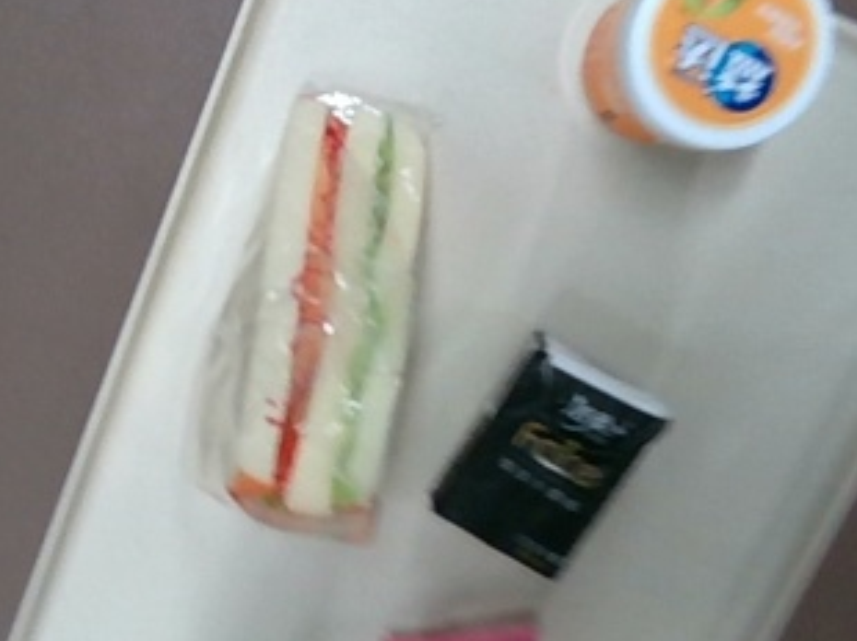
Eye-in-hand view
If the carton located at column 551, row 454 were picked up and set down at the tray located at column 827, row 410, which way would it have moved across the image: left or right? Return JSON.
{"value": "right"}
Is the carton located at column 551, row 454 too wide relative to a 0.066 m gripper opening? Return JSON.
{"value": false}
